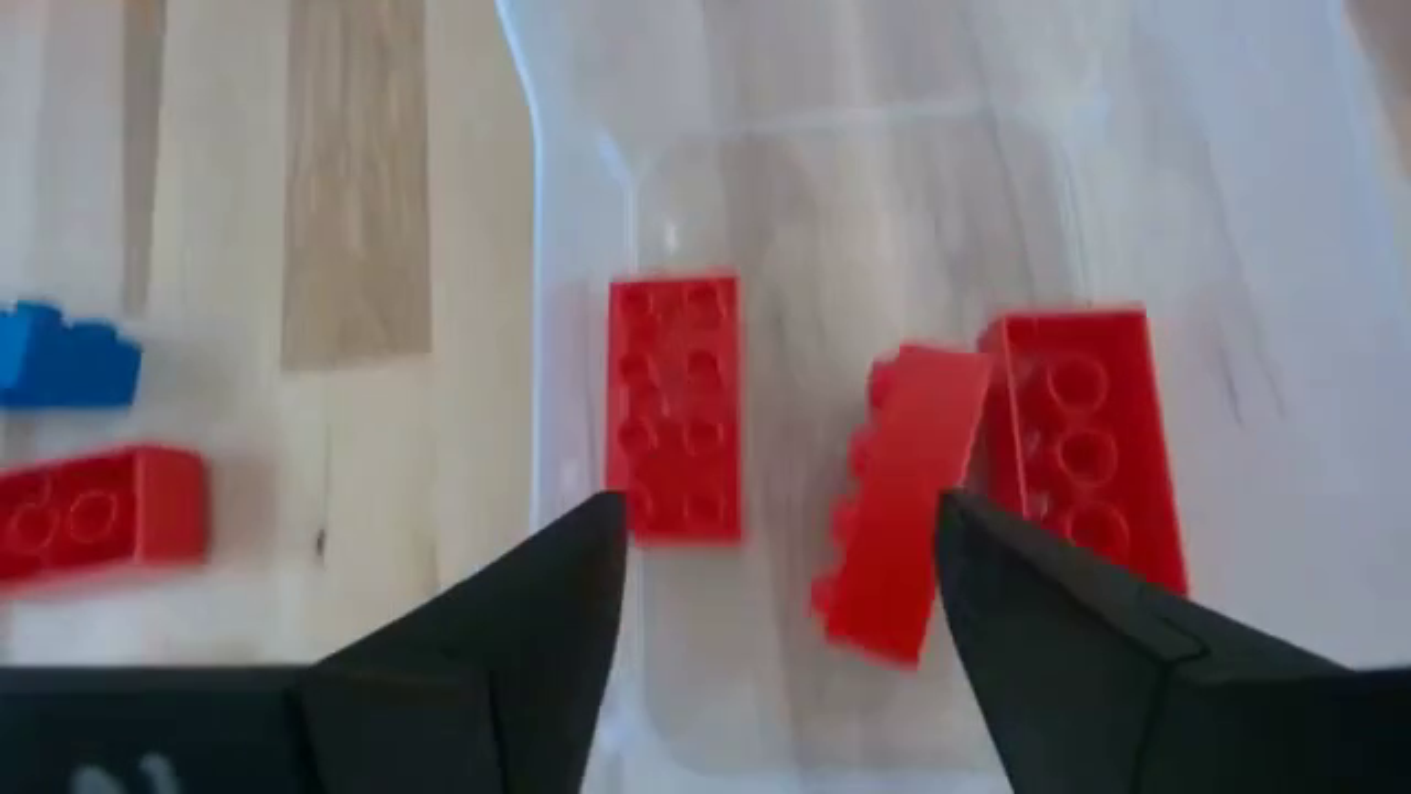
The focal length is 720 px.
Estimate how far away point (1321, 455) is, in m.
0.169
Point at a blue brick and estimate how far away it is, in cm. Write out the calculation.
Location: (71, 365)
Opposite edges: (70, 323), (70, 406)
Size in the image = 406 − 323 = 83 px
Physical size ≈ 2.3 cm
Distance = focal length × physical size ÷ size in the image = 720 × 2.3 ÷ 83 = 20.0 cm
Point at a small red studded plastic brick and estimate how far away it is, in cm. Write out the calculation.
Location: (673, 318)
Opposite edges: (673, 279), (673, 543)
Size in the image = 543 − 279 = 264 px
Physical size ≈ 6.1 cm
Distance = focal length × physical size ÷ size in the image = 720 × 6.1 ÷ 264 = 16.6 cm
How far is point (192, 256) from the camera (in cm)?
21.5
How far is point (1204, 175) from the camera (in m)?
0.186
